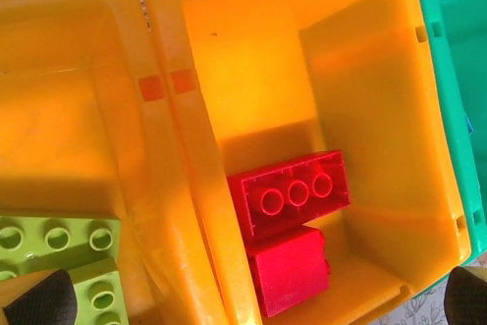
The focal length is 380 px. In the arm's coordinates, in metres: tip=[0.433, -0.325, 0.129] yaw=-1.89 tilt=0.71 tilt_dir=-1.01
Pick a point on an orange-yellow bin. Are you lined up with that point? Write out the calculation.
Orange-yellow bin: at (289, 60)
Spot straight below the gripper: (214, 263)
Gap right in the picture ≈ 0.077 m
Gap up in the picture ≈ 0.094 m
Picture right, in the arm's axes = (cos(yaw), sin(yaw)) = (cos(-1.89), sin(-1.89)) = (-0.314, -0.949)
Picture up, in the arm's axes = (-sin(yaw), cos(yaw)) = (0.949, -0.314)
Move = gap right · picture right + gap up · picture up = 0.077 · (-0.314, -0.949) + 0.094 · (0.949, -0.314) = (0.065, -0.103) m
Target = tip + move = (0.433, -0.325) + (0.065, -0.103) = (0.498, -0.428) m
Distance to move = √(0.065² + (-0.103)²) = 0.122 m
Lined up (within 0.02 m)? 0.122 ≥ 0.02, so no
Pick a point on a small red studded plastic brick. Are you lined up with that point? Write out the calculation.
Small red studded plastic brick: at (289, 264)
Spot straight below the gripper: (214, 263)
Gap right in the picture ≈ 0.057 m
Gap up in the picture ≈ -0.015 m
Picture right, in the arm's axes = (cos(yaw), sin(yaw)) = (cos(-1.89), sin(-1.89)) = (-0.314, -0.949)
Picture up, in the arm's axes = (-sin(yaw), cos(yaw)) = (0.949, -0.314)
Move = gap right · picture right + gap up · picture up = 0.057 · (-0.314, -0.949) + (-0.015) · (0.949, -0.314) = (-0.032, -0.049) m
Target = tip + move = (0.433, -0.325) + (-0.032, -0.049) = (0.401, -0.374) m
Distance to move = √((-0.032)² + (-0.049)²) = 0.059 m
Lined up (within 0.02 m)? 0.059 ≥ 0.02, so no
